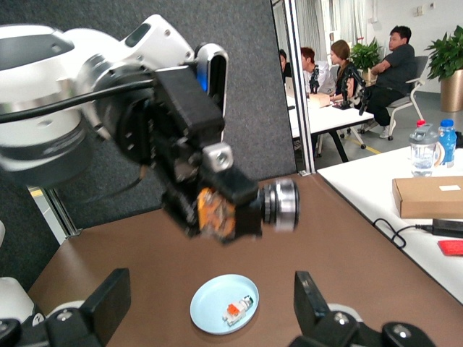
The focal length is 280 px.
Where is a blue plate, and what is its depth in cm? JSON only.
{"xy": [226, 289], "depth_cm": 77.0}
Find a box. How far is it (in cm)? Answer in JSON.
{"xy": [420, 196], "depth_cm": 88.6}
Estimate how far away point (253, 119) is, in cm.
130.1
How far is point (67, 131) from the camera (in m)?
0.256
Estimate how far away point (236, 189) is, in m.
0.199
